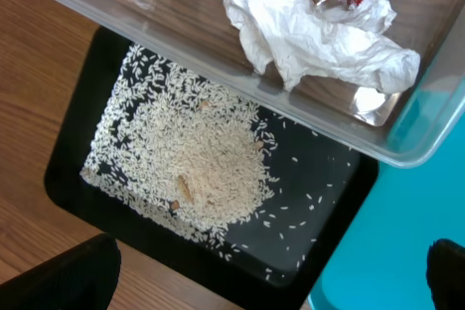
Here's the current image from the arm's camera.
Input: You're looking through the wrist camera. How would you move to aim straight at the black tray at pixel (272, 296)? Report lengths in meters. Use a full sentence.
Output: Depth aside, aligning with the black tray at pixel (272, 296) needs a move of 0.003 m left and 0.211 m down.
Input: How much more must the gripper move forward for its fingers to be level with the black tray at pixel (272, 296)? Report lengths in meters. Use a full sentence.
Output: For the fingertips to be even with the black tray at pixel (272, 296), the arm must advance 0.148 m.
